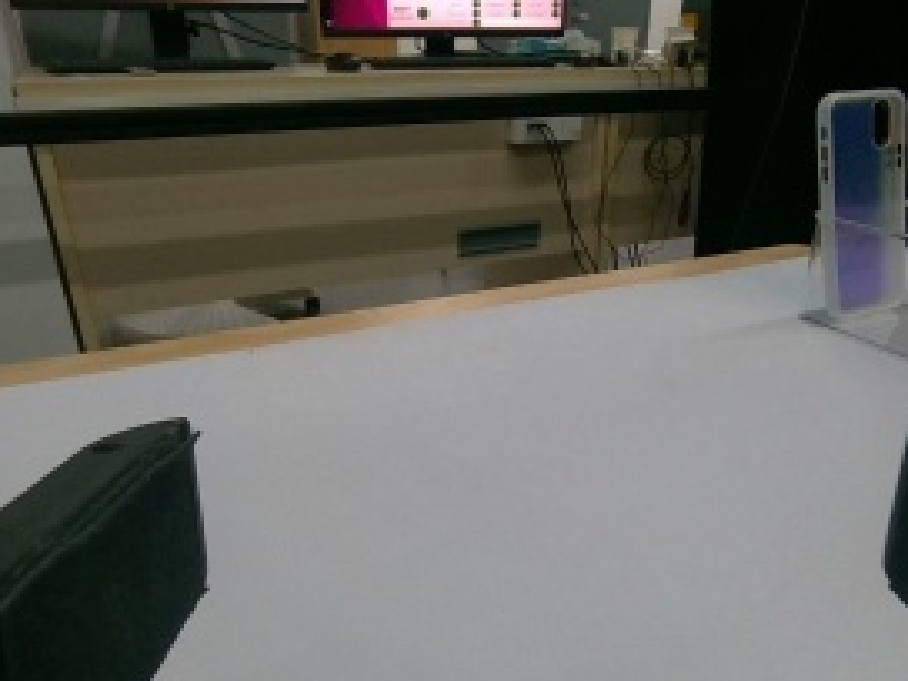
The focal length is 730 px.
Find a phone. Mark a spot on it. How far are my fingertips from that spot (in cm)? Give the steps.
Where the fingertips would meet: at (528, 448), depth ≈ 11.4 cm
Phone: at (859, 115), depth ≈ 47.2 cm
Ahead = object depth - fingertip depth = 47.2 - 11.4 = 35.8 cm
Right of the fingertips ≈ 24.8 cm
Down from the fingertips ≈ -19.5 cm
Straight-line distance = √(ahead² + right² + down²) = √(35.8² + 24.8² + (-19.5)²) = 47.7 cm
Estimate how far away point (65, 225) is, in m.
1.302
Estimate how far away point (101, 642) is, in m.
0.070
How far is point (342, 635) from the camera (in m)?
0.237
